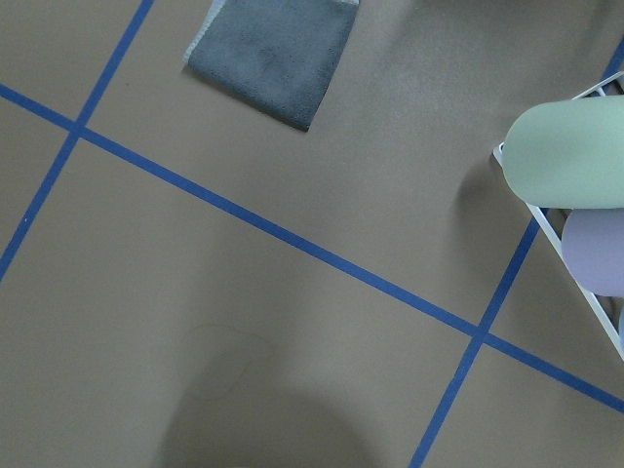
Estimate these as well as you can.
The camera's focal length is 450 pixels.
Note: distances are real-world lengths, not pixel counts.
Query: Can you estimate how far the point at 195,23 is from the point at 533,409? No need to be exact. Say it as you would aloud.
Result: forty-five centimetres
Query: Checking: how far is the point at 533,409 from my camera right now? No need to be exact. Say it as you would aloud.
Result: thirty-nine centimetres
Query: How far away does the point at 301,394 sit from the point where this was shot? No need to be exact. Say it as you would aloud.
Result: thirty-nine centimetres
